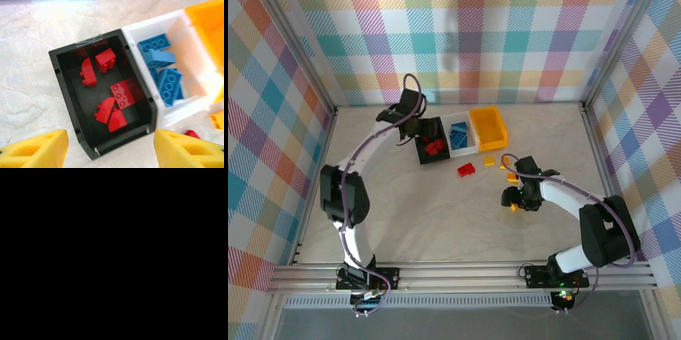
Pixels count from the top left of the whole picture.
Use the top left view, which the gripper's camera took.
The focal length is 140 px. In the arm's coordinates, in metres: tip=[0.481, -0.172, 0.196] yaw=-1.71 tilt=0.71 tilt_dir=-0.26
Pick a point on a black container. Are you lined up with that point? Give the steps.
Black container: pixel (63, 87)
Going straight down, the gripper lands at: (101, 125)
Gap right in the picture ≈ -0.058 m
Gap up in the picture ≈ 0.054 m
Picture right, in the arm's axes = (cos(yaw), sin(yaw)) = (cos(-1.71), sin(-1.71)) = (-0.139, -0.990)
Picture up, in the arm's axes = (-sin(yaw), cos(yaw)) = (0.990, -0.139)
Move = gap right × picture right + gap up × picture up = -0.058 × (-0.139, -0.990) + 0.054 × (0.990, -0.139) = (0.062, 0.050) m
Goal = tip + move = (0.481, -0.172) + (0.062, 0.050) = (0.543, -0.122) m
Length of the move = √(0.062² + 0.050²) = 0.080 m
Lined up (within 0.02 m)? 0.080 ≥ 0.02, so no
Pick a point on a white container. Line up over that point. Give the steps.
White container: pixel (154, 20)
Going straight down, the gripper lands at: (101, 125)
Gap right in the picture ≈ 0.084 m
Gap up in the picture ≈ 0.171 m
Picture right, in the arm's axes = (cos(yaw), sin(yaw)) = (cos(-1.71), sin(-1.71)) = (-0.139, -0.990)
Picture up, in the arm's axes = (-sin(yaw), cos(yaw)) = (0.990, -0.139)
Move = gap right × picture right + gap up × picture up = 0.084 × (-0.139, -0.990) + 0.171 × (0.990, -0.139) = (0.158, -0.107) m
Goal = tip + move = (0.481, -0.172) + (0.158, -0.107) = (0.639, -0.279) m
Length of the move = √(0.158² + (-0.107)²) = 0.191 m
Lined up before the move (within 0.02 m)? 0.191 ≥ 0.02, so no
